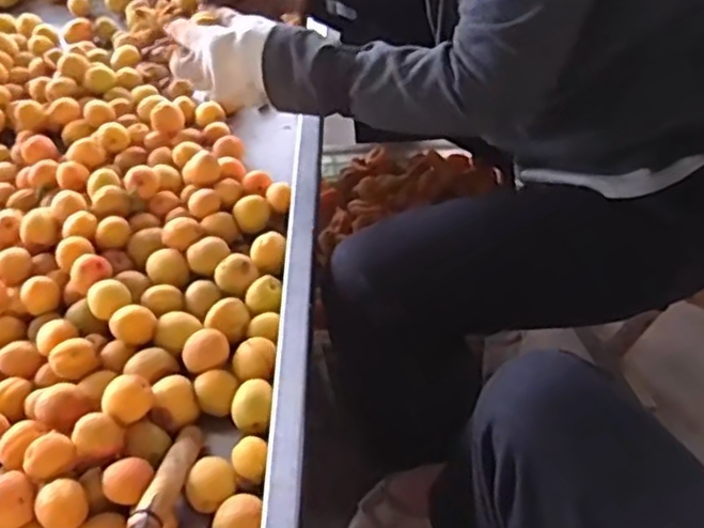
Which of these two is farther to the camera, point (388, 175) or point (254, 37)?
point (388, 175)

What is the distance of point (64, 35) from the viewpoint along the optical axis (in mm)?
1103

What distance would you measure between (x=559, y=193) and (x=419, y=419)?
304 millimetres

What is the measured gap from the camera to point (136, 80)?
0.991 m

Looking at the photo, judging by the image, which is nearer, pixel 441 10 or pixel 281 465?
pixel 281 465

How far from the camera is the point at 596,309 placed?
75.9cm

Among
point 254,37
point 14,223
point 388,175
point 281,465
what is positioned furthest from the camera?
point 388,175

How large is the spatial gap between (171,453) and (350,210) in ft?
1.554

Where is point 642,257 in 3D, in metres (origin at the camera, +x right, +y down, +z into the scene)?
(0.298, -0.008, 0.715)

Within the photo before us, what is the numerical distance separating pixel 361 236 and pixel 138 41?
1.922ft

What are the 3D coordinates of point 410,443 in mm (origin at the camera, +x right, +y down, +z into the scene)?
(70, 208, 830)

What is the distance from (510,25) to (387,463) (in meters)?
0.509

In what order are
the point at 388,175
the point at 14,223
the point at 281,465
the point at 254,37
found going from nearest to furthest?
the point at 281,465
the point at 254,37
the point at 14,223
the point at 388,175

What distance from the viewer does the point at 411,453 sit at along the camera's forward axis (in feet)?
2.743

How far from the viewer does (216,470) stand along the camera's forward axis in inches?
22.44

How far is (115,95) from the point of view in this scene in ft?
3.160

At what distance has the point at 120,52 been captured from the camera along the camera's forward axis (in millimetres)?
1024

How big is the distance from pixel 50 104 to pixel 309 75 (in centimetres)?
41.7

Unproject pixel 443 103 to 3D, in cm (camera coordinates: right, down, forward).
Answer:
(8.4, -14.7, 63.4)

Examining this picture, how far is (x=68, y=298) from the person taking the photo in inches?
27.87

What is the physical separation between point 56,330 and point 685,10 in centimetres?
64.3

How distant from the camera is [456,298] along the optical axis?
0.774 m
